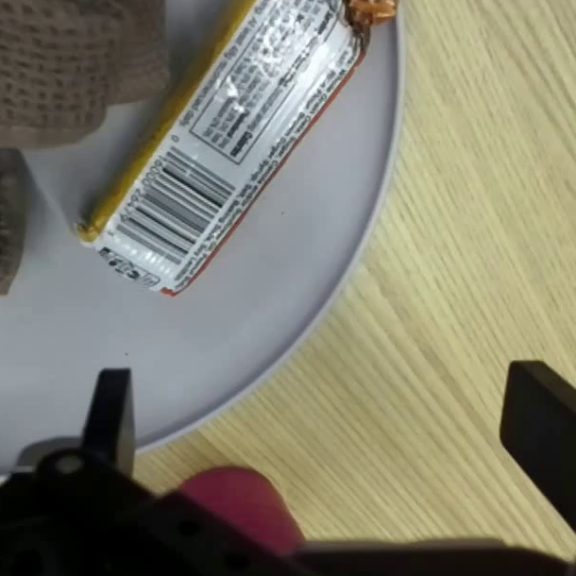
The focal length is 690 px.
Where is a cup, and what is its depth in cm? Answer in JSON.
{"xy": [240, 500], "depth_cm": 28.9}
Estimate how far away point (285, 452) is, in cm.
31.2
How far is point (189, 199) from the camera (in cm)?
21.6
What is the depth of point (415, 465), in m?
0.33
